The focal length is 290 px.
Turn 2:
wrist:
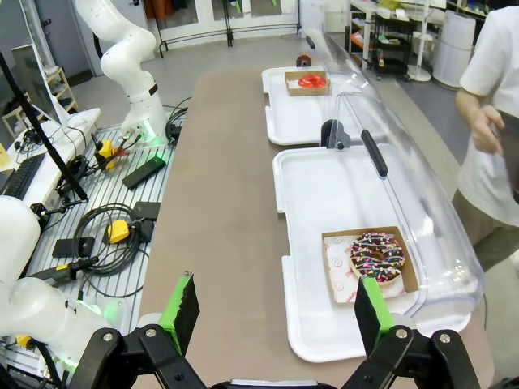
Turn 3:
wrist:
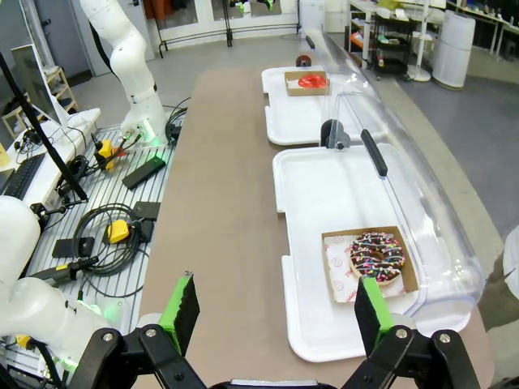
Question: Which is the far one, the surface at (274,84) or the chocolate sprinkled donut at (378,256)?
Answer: The surface at (274,84)

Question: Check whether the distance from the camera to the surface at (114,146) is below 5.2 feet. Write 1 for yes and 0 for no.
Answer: 1

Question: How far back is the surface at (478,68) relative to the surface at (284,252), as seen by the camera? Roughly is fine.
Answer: Around 9 feet

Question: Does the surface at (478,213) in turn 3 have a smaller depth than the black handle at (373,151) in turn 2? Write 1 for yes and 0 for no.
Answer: 0

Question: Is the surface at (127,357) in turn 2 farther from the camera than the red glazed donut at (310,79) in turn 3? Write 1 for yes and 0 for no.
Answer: 0

